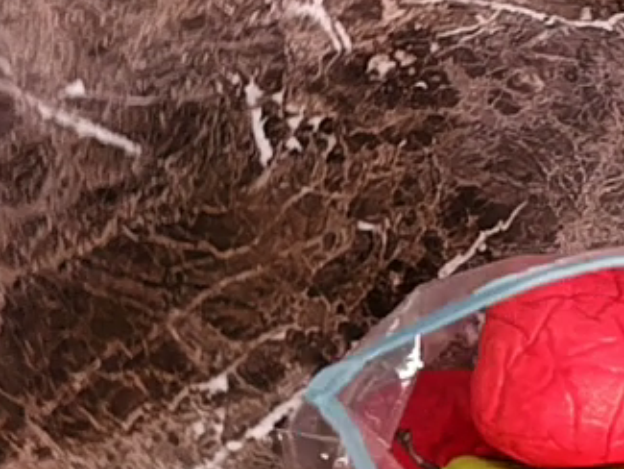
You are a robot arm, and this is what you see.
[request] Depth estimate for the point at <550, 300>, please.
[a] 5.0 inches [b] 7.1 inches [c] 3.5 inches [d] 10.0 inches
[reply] [b]
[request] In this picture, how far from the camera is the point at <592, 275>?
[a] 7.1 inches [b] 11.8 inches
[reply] [a]
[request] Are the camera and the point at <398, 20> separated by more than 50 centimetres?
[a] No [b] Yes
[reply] [a]
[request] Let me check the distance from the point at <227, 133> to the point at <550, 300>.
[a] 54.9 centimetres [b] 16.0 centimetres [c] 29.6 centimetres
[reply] [b]
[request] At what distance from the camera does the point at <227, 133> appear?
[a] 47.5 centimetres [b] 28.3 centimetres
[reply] [b]
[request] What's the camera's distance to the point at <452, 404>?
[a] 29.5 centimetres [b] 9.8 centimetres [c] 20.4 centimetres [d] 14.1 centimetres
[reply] [c]
